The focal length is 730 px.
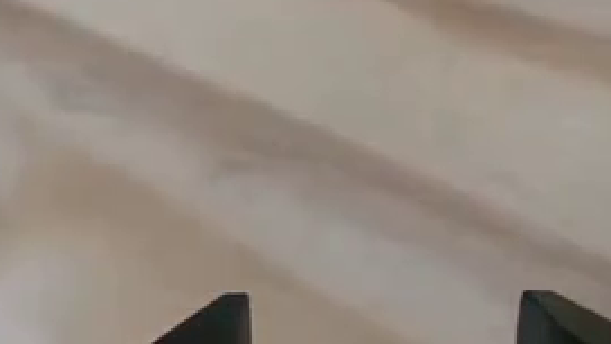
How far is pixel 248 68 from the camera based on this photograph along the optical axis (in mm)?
233

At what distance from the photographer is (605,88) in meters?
0.168

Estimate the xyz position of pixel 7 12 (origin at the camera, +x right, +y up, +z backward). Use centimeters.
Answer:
(-12.8, 6.8, -31.3)

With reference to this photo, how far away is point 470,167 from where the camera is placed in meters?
0.189

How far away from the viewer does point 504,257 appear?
0.185 metres

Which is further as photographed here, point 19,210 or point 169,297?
point 19,210

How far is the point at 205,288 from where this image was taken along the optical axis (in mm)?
252

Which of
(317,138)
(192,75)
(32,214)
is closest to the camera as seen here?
(317,138)

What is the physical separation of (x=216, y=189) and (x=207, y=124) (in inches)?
0.87

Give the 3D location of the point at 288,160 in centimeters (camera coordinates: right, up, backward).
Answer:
(-0.5, 0.3, -22.6)

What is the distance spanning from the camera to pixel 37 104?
0.306 metres

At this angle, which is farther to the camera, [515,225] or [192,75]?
[192,75]

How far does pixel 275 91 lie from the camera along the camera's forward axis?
0.745ft

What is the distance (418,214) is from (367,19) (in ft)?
0.186

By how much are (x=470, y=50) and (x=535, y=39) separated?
0.056 feet

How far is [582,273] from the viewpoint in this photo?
0.569 ft

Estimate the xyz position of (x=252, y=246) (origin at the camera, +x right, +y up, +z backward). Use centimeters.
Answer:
(-1.7, -2.4, -23.8)

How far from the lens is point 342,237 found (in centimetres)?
21.5

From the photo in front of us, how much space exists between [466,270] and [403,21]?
0.069 meters

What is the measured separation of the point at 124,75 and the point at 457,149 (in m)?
0.136

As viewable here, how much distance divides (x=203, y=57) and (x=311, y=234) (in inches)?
2.82

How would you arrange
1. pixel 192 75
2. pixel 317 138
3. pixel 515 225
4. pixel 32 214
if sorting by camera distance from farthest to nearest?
pixel 32 214 > pixel 192 75 > pixel 317 138 > pixel 515 225
